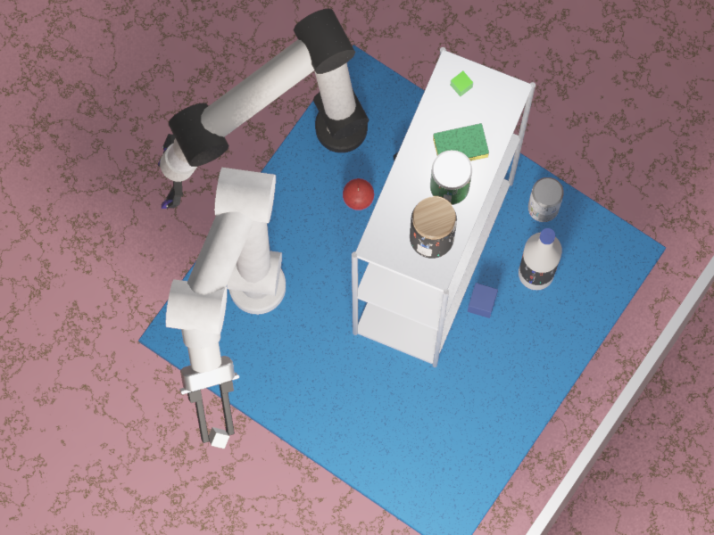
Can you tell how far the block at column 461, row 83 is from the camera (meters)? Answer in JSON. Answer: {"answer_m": 4.23}
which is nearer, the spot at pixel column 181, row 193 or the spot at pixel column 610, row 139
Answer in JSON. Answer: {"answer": "spot at pixel column 181, row 193"}
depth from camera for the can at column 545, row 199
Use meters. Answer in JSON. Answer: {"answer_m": 4.75}
